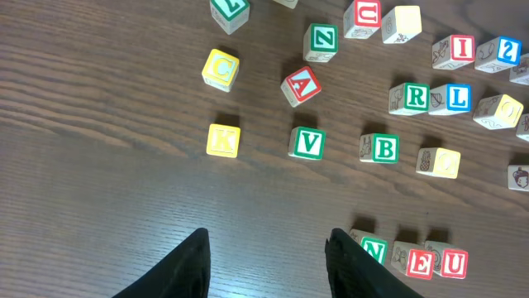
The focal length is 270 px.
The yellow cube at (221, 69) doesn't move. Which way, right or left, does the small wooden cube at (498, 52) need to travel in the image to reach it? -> left
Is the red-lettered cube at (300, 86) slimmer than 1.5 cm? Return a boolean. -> false
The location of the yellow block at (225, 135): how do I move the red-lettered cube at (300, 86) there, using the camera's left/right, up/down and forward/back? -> left by 7.5 cm, down by 5.0 cm, back by 1.1 cm
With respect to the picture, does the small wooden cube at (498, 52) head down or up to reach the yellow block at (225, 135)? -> down
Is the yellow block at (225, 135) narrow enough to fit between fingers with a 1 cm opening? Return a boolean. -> false
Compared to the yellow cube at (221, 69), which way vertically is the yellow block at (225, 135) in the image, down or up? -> down
